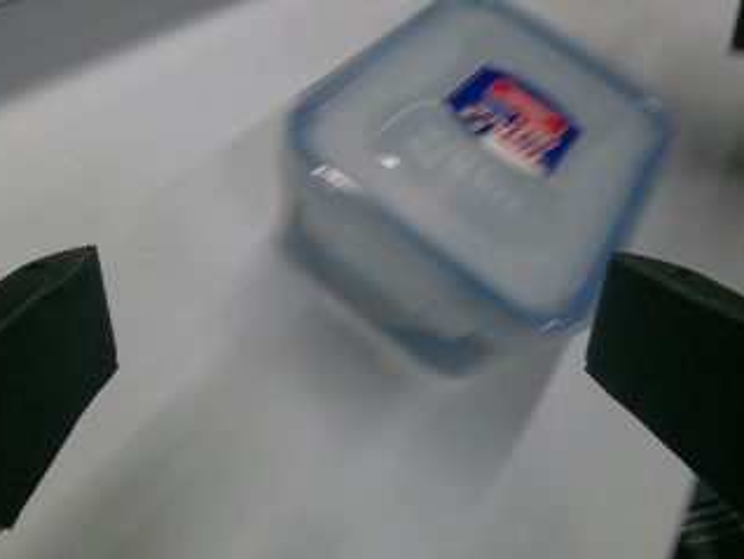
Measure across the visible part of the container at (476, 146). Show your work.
Real span ≈ 12.1 cm
Edges: (373, 318), (556, 33)
Apparent span = sqrt((556 - 373)^2 + (318 - 33)^2) = 339 px
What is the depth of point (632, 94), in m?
0.175
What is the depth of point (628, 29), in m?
0.309
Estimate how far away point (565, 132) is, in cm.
15.5
